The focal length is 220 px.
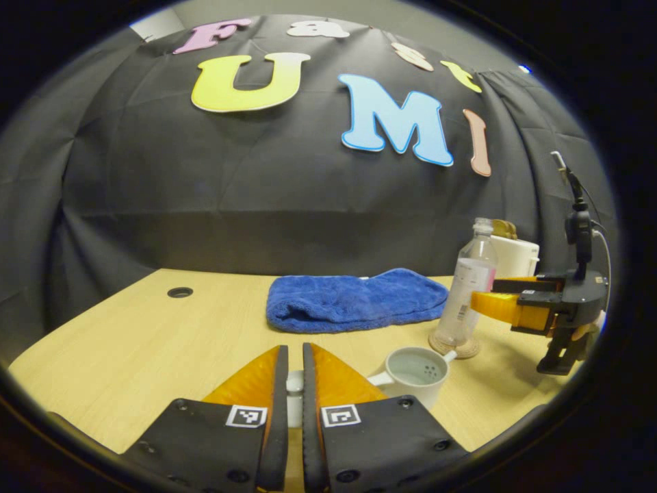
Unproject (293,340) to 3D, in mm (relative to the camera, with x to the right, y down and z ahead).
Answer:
(-47, 157, 292)

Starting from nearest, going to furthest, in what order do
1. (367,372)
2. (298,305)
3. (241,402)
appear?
(241,402)
(367,372)
(298,305)

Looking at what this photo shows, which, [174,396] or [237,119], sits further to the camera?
[237,119]

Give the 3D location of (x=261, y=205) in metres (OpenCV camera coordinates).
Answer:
(-0.164, -0.119, 0.520)

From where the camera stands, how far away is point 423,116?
0.554 meters

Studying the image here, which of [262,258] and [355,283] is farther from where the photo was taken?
[262,258]

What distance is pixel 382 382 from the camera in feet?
0.458

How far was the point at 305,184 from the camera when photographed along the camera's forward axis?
1.746 ft

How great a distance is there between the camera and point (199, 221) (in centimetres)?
49.2

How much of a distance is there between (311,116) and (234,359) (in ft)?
2.084

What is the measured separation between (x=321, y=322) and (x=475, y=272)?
0.810 feet

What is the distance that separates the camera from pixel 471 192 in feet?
2.054

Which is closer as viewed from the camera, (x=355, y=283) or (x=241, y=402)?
(x=241, y=402)

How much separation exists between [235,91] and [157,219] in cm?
46.4

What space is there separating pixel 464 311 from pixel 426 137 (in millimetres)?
593

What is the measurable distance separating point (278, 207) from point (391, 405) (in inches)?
20.62

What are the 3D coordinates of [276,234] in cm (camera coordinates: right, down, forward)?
(-13.0, -3.5, 54.3)

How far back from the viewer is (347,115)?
0.517 m

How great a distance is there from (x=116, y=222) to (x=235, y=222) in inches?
15.17

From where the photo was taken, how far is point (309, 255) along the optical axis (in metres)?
0.571

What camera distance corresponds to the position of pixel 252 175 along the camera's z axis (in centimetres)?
50.0

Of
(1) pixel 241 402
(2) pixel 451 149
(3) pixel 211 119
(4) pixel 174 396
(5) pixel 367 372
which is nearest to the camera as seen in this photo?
(1) pixel 241 402

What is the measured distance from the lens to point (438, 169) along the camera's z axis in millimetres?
592
